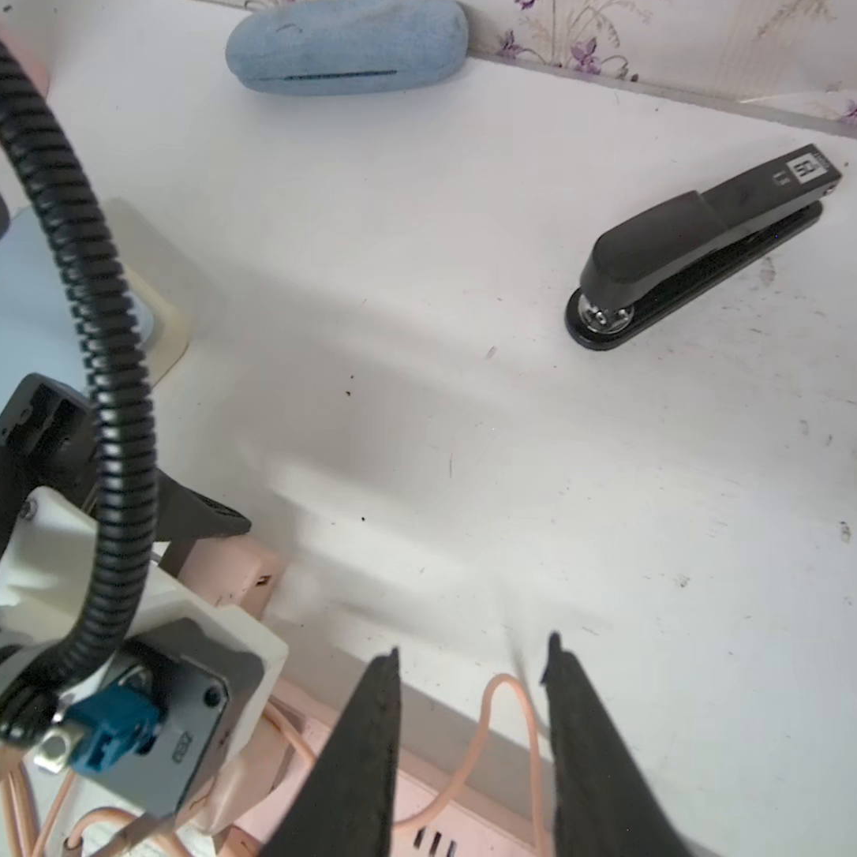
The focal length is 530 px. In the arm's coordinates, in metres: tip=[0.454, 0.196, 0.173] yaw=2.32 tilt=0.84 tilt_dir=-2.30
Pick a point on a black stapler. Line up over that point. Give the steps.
Black stapler: at (697, 247)
Where the gripper would land: (507, 636)
Offset right in the picture ≈ 0.091 m
Offset up in the picture ≈ 0.153 m
Picture right, in the arm's axes = (cos(yaw), sin(yaw)) = (cos(2.32), sin(2.32)) = (-0.681, 0.732)
Picture up, in the arm's axes = (-sin(yaw), cos(yaw)) = (-0.732, -0.681)
Move = offset right * picture right + offset up * picture up = 0.091 * (-0.681, 0.732) + 0.153 * (-0.732, -0.681) = (-0.174, -0.038) m
Goal = tip + move = (0.454, 0.196) + (-0.174, -0.038) = (0.280, 0.158) m
Distance to move = sqrt((-0.174)^2 + (-0.038)^2) = 0.178 m
Already lined up (within 0.02 m)? 0.178 >= 0.02, so no
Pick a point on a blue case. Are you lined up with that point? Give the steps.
Blue case: at (353, 42)
Where the gripper would land: (507, 636)
Offset right in the picture ≈ -0.087 m
Offset up in the picture ≈ 0.317 m
Picture right, in the arm's axes = (cos(yaw), sin(yaw)) = (cos(2.32), sin(2.32)) = (-0.681, 0.732)
Picture up, in the arm's axes = (-sin(yaw), cos(yaw)) = (-0.732, -0.681)
Move = offset right * picture right + offset up * picture up = -0.087 * (-0.681, 0.732) + 0.317 * (-0.732, -0.681) = (-0.173, -0.280) m
Goal = tip + move = (0.454, 0.196) + (-0.173, -0.280) = (0.281, -0.084) m
Distance to move = sqrt((-0.173)^2 + (-0.280)^2) = 0.329 m
Lined up (within 0.02 m)? 0.329 >= 0.02, so no
